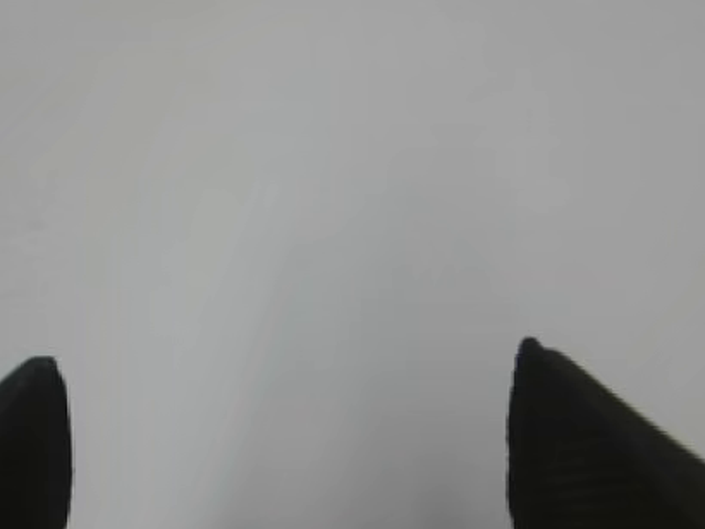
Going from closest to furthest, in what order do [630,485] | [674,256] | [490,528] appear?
[630,485] < [490,528] < [674,256]

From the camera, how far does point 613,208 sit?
42.2 cm

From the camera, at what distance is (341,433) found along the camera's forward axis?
340 mm

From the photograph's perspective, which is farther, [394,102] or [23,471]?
[394,102]

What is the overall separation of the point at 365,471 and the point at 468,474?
40 millimetres

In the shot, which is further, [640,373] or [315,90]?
[315,90]

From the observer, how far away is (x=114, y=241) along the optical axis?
38.0cm

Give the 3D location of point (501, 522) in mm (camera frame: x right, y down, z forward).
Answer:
(56, 97, 328)

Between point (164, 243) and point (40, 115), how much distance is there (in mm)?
104

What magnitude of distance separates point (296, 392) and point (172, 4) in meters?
0.26

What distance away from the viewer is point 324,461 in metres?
0.33

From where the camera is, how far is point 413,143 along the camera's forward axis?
1.423 feet

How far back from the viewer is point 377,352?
0.36m

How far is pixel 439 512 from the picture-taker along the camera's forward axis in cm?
32.7

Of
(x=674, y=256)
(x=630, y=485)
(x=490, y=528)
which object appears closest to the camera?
(x=630, y=485)

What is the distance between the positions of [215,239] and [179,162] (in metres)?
0.05

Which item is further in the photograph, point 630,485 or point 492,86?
point 492,86

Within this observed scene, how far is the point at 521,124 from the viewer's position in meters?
0.45

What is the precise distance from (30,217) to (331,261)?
0.14 metres

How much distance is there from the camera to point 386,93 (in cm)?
45.2

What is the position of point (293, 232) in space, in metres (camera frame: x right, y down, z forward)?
(-0.028, -0.015, 0.393)

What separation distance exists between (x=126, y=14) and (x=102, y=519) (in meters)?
0.29

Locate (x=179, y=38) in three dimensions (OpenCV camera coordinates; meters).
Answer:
(-0.096, -0.126, 0.462)
